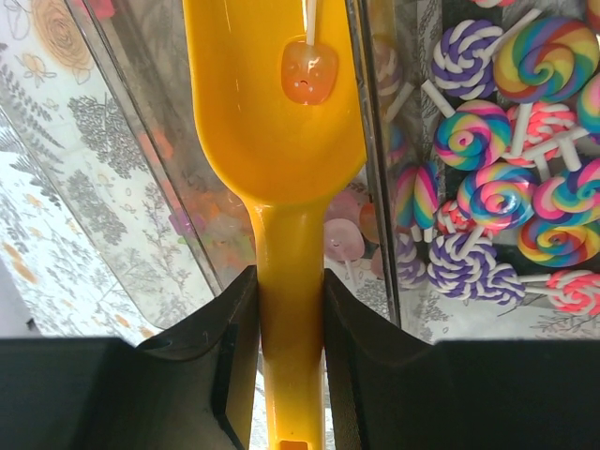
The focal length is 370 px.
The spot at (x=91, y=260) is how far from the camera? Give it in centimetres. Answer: 35.7
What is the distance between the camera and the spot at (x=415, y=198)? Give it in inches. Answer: 5.5
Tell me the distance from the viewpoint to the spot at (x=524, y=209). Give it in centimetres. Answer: 13.3
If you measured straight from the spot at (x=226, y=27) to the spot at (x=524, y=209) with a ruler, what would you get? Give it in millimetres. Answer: 123
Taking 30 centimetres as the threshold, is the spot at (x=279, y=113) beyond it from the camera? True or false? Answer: False
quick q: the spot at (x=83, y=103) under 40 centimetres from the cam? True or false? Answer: True
